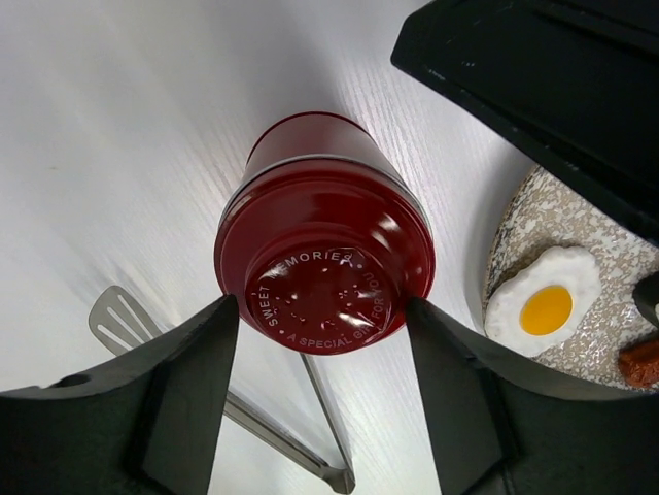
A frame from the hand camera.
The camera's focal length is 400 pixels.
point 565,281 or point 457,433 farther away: point 565,281
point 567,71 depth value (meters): 0.075
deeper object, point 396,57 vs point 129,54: point 129,54
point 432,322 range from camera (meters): 0.114
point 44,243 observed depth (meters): 0.247
